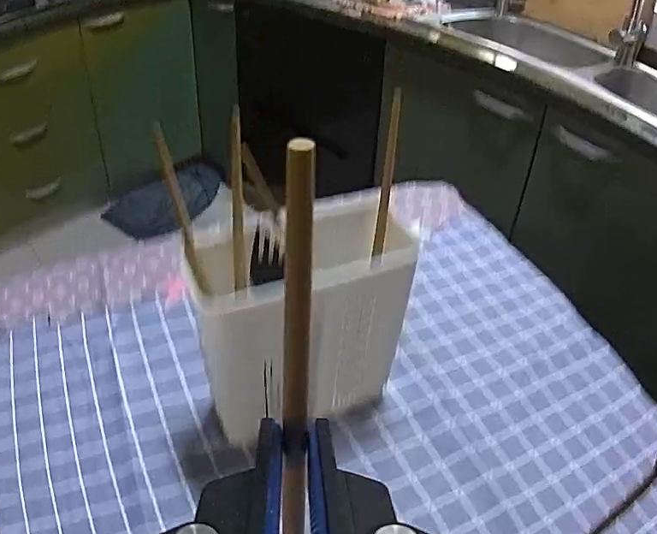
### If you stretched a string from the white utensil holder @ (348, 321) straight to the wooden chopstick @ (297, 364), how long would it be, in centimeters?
22.5 centimeters.

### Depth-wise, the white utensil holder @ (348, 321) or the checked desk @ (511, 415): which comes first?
The white utensil holder.

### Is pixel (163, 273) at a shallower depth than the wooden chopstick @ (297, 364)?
No.

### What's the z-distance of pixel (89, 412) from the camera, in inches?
15.6 inches.

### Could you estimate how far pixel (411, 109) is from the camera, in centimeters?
112.3 centimeters.

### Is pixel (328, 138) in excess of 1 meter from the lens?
Yes.

